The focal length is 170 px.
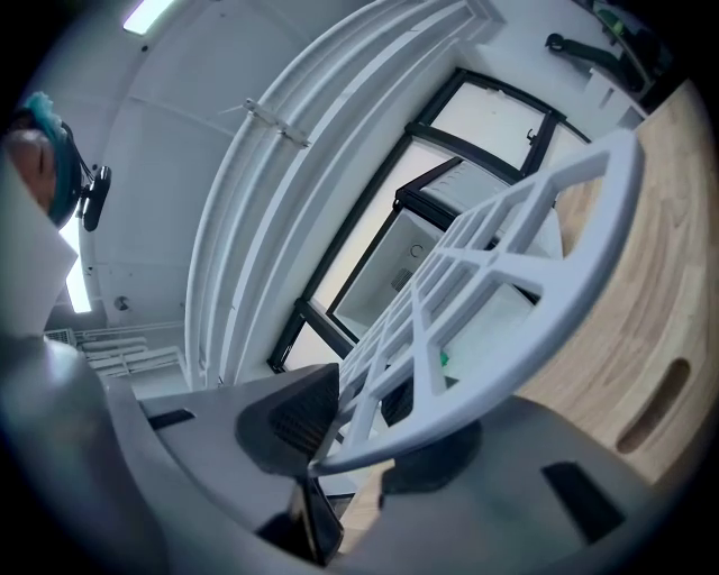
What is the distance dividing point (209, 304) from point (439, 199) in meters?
1.48

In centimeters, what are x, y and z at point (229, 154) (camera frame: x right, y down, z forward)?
(-59.8, -58.8, 55.0)

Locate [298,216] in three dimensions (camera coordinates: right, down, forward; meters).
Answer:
(-0.415, -0.444, 1.067)

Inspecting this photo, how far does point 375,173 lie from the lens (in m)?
1.11

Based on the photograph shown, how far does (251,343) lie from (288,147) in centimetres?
158.7

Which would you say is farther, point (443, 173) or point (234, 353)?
point (234, 353)

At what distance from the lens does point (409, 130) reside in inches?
37.76

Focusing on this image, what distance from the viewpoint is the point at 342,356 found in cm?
123.6

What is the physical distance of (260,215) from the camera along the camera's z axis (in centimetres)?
87.2

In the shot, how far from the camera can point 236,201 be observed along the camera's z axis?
0.76 m

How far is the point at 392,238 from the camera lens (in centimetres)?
46.9

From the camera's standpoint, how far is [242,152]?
56.7 centimetres

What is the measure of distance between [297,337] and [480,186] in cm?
165.1

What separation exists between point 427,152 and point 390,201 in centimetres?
46.6

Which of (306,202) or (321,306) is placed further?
(321,306)

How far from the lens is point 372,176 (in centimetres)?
112.1

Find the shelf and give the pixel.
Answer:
[494,281]

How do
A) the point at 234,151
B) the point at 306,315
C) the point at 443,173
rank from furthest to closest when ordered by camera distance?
1. the point at 306,315
2. the point at 234,151
3. the point at 443,173
